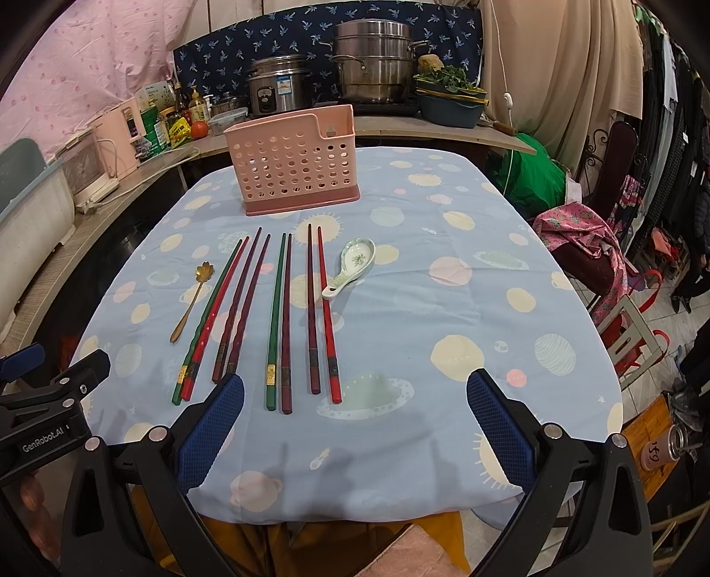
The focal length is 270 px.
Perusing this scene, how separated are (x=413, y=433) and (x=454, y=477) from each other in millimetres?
47

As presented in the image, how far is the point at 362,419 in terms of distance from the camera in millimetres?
192

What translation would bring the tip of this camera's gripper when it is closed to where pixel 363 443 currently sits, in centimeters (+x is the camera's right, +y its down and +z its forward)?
(0.3, 6.8, 5.0)

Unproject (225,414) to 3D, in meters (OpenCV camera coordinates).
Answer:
(-0.050, 0.045, 0.090)

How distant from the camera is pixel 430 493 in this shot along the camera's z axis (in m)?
0.15

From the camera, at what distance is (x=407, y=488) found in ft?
0.51

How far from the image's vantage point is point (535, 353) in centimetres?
21.4

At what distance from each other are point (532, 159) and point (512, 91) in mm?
378

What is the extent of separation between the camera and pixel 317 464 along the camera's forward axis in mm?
169

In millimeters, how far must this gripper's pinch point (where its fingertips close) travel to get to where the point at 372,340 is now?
111

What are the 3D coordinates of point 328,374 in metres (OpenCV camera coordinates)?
(-0.024, 0.063, 0.220)

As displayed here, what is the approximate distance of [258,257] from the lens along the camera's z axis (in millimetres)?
330

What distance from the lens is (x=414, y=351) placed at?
0.23 meters

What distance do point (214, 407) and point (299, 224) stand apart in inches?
12.73

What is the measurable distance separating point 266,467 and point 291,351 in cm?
10.4

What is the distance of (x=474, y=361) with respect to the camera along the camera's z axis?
217 mm

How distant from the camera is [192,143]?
77.2 centimetres

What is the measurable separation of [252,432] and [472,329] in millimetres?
210

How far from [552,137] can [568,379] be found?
134.3 cm

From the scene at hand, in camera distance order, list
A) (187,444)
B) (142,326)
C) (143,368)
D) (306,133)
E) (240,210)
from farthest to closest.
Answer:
1. (240,210)
2. (306,133)
3. (142,326)
4. (143,368)
5. (187,444)

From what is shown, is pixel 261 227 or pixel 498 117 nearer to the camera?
pixel 261 227

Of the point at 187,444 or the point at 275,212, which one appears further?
the point at 275,212

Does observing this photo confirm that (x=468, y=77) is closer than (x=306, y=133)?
No

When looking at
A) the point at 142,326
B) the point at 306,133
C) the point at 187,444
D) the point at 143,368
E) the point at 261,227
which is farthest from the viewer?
the point at 261,227

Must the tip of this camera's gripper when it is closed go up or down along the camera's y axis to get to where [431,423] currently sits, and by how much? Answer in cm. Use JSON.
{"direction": "down", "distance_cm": 5.7}

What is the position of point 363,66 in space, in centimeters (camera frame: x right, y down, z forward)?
(2.0, -72.9, 63.6)

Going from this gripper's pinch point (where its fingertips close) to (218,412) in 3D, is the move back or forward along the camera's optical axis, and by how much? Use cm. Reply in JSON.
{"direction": "back", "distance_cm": 4.4}
